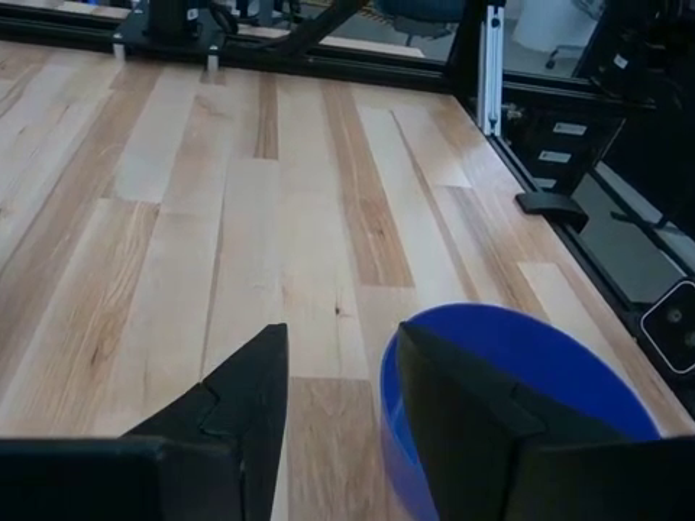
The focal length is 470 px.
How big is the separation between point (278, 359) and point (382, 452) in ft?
0.54

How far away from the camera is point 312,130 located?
0.48 meters

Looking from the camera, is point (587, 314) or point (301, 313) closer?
point (301, 313)

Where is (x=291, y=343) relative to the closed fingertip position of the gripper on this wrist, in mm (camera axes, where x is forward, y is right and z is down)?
(158, -32, 28)

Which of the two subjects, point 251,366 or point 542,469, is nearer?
point 542,469

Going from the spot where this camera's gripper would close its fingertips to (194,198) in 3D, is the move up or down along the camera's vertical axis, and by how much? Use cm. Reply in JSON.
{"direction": "up", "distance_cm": 6.8}

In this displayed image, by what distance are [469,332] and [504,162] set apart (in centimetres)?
30.5

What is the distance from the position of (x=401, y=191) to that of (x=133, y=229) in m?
0.23

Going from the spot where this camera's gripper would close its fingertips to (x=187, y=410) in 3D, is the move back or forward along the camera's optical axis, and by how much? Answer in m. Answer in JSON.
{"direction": "back", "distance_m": 0.047}

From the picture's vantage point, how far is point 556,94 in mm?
645

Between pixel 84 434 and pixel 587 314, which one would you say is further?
pixel 587 314

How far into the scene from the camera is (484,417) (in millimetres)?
68

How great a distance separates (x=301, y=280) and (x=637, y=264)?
2.10 m

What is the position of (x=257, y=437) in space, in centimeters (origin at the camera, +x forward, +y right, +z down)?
(6.7, -1.3, 2.6)

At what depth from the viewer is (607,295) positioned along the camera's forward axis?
0.36 m

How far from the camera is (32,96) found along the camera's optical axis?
1.399 ft

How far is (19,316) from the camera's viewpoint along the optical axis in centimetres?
24.0

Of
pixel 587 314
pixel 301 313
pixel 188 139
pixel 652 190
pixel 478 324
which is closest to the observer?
pixel 478 324

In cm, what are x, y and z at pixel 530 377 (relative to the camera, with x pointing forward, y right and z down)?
(25.7, 9.6, 6.2)

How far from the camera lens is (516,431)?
0.06 m

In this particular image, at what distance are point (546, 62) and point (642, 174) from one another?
1.50m

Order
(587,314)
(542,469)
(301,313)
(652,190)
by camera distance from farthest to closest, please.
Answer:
(652,190) > (587,314) > (301,313) > (542,469)

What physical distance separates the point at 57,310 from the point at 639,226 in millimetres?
2509

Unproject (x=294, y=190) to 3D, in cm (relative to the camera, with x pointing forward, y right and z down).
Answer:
(38.9, -4.5, -5.8)

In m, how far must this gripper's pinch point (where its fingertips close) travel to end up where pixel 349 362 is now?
0.16

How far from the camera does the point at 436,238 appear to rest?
0.38 metres

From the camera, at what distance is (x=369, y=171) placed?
43.6 cm
